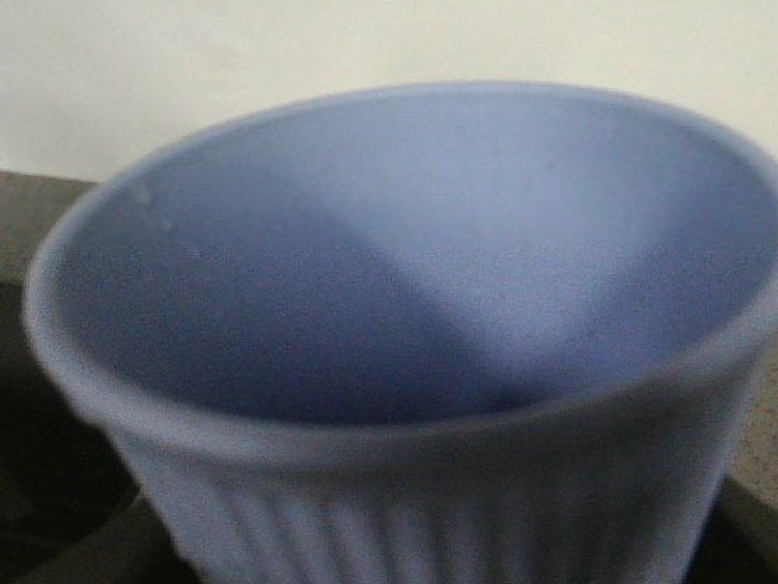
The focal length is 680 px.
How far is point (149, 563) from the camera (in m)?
0.077
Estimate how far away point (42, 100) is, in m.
0.411
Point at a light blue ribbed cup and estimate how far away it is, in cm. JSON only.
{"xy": [420, 262], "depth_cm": 12.3}
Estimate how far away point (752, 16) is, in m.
0.310
